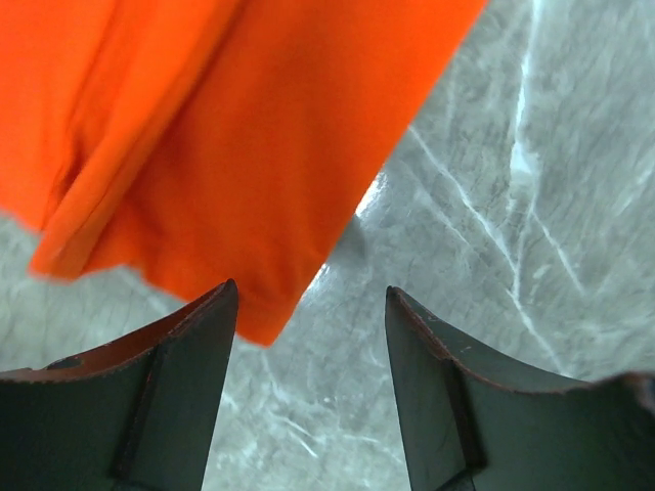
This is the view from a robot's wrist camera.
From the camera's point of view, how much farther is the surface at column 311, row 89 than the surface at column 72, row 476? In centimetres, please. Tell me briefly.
The gap is 7.7 centimetres.

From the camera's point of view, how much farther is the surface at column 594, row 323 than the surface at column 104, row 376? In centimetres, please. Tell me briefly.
The gap is 14.3 centimetres.

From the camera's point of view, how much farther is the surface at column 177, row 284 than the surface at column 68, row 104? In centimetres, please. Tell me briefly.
The gap is 3.5 centimetres.

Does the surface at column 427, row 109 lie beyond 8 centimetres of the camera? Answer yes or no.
Yes

